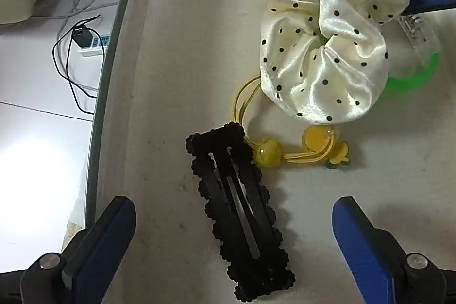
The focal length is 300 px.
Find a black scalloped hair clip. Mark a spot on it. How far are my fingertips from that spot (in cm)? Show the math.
Where the fingertips would meet: pixel (232, 197), depth ≈ 13.1 cm
Black scalloped hair clip: pixel (240, 219), depth ≈ 12.8 cm
Ahead = object depth - fingertip depth = 12.8 - 13.1 = -0.3 cm
Right of the fingertips ≈ 0.3 cm
Down from the fingertips ≈ 1.0 cm
Straight-line distance = √(ahead² + right² + down²) = √((-0.3)² + 0.3² + 1.0²) = 1.1 cm
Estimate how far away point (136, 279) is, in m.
0.126
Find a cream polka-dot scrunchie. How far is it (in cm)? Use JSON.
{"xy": [322, 55], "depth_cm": 12.8}
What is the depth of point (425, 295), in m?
0.054
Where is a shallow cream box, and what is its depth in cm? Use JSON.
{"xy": [152, 59], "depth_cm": 16.7}
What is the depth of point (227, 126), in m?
0.135
